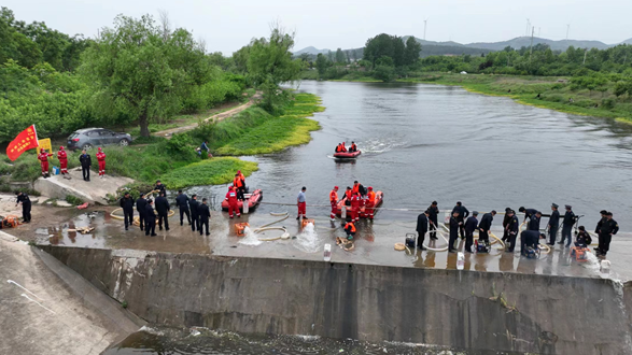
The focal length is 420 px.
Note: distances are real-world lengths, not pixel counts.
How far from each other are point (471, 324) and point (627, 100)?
242ft

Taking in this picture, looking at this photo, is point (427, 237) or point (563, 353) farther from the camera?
point (427, 237)

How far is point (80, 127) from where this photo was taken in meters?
32.5

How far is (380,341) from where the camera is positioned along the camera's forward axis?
12.4 metres

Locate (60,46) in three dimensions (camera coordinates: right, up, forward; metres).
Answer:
(-36.79, 18.87, 60.64)

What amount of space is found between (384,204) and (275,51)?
56.7 meters

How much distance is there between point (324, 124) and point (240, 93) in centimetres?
1891

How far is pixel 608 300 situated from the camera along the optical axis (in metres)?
12.3

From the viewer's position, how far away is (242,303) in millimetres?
13233

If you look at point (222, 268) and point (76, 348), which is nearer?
point (76, 348)

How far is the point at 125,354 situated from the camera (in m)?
11.9

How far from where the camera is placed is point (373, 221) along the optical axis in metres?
18.2

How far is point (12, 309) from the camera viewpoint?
1208cm

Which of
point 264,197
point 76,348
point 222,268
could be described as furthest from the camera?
point 264,197

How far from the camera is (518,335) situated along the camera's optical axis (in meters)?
12.1

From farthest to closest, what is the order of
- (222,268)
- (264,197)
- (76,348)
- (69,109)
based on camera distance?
(69,109)
(264,197)
(222,268)
(76,348)

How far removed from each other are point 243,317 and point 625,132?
2160 inches

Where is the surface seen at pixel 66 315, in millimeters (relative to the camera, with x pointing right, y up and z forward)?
(-7383, -4090, 12419)

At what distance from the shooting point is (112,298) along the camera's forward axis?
13.7 m

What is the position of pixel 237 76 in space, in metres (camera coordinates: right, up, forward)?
(-14.34, 18.39, 76.73)

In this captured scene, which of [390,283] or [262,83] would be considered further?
[262,83]

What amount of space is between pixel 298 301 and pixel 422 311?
12.4ft

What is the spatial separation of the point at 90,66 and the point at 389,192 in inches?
899
